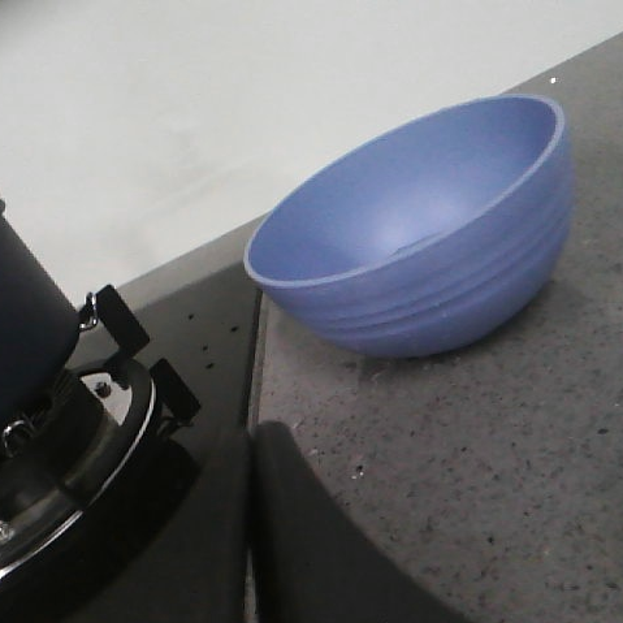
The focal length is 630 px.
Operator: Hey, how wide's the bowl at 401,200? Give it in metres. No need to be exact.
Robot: Around 0.12 metres
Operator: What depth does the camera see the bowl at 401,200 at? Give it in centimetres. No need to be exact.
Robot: Around 34 centimetres
